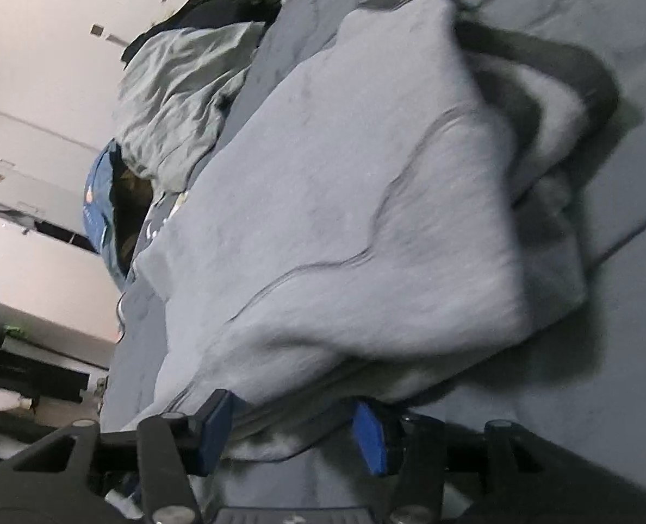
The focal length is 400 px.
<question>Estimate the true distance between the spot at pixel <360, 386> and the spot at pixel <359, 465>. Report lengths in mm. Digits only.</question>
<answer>38</answer>
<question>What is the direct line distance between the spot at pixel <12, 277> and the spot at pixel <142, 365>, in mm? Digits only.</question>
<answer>1576</answer>
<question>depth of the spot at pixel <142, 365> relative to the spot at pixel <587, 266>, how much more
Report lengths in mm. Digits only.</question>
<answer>349</answer>
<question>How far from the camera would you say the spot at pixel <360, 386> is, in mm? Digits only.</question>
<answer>135</answer>
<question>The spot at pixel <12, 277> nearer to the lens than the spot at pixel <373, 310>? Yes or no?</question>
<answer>no</answer>
